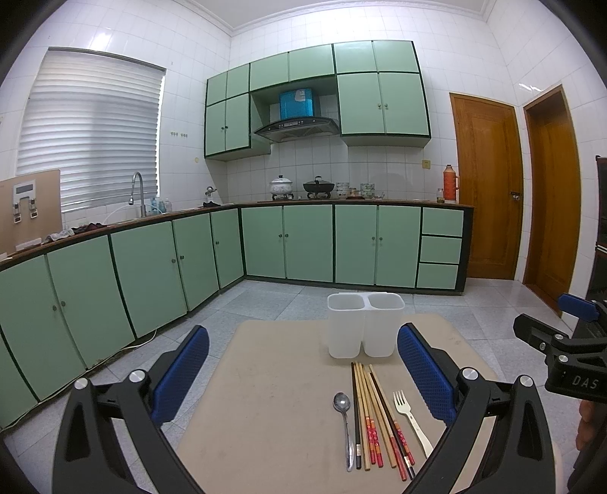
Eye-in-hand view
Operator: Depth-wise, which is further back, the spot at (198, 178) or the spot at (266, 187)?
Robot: The spot at (266, 187), I'd say.
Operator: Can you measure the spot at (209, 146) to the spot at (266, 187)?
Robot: approx 0.84 m
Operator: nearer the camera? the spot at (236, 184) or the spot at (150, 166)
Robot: The spot at (150, 166).
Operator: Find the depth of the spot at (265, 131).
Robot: I'd say 1.99 m.
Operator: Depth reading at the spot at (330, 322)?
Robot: Roughly 0.43 m.
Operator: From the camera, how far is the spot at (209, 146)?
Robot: Approximately 2.23 m.
